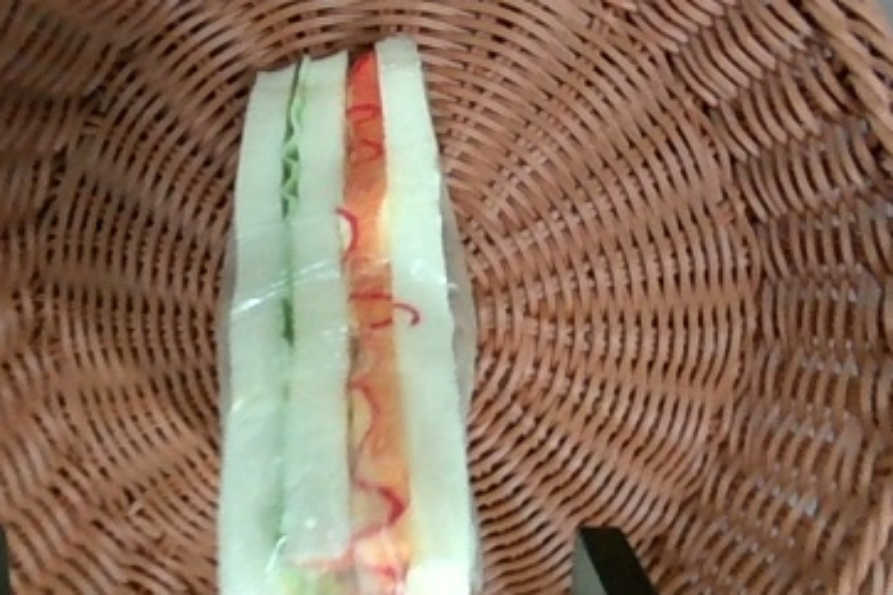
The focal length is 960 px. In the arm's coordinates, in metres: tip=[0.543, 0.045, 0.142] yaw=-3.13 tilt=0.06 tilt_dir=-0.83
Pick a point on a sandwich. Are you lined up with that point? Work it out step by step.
Sandwich: pixel (339, 396)
Spot straight below the gripper: (309, 493)
Gap right in the picture ~ 0.005 m
Gap up in the picture ~ 0.015 m
Picture right, in the arm's axes = (cos(yaw), sin(yaw)) = (cos(-3.13), sin(-3.13)) = (-1.000, -0.012)
Picture up, in the arm's axes = (-sin(yaw), cos(yaw)) = (0.012, -1.000)
Move = gap right * picture right + gap up * picture up = 0.005 * (-1.000, -0.012) + 0.015 * (0.012, -1.000) = (-0.005, -0.015) m
Target = tip + move = (0.543, 0.045) + (-0.005, -0.015) = (0.538, 0.030) m
Distance to move = sqrt((-0.005)**2 + (-0.015)**2) = 0.016 m
Lined up (within 0.02 m)? 0.016 < 0.02, so yes
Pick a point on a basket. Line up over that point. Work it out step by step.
Basket: pixel (733, 97)
Spot straight below the gripper: (309, 493)
Gap right in the picture ~ 0.111 m
Gap up in the picture ~ 0.076 m
Picture right, in the arm's axes = (cos(yaw), sin(yaw)) = (cos(-3.13), sin(-3.13)) = (-1.000, -0.012)
Picture up, in the arm's axes = (-sin(yaw), cos(yaw)) = (0.012, -1.000)
Move = gap right * picture right + gap up * picture up = 0.111 * (-1.000, -0.012) + 0.076 * (0.012, -1.000) = (-0.110, -0.077) m
Target = tip + move = (0.543, 0.045) + (-0.110, -0.077) = (0.433, -0.032) m
Distance to move = sqrt((-0.110)**2 + (-0.077)**2) = 0.134 m
Already lined up (within 0.02 m)? 0.134 >= 0.02, so no
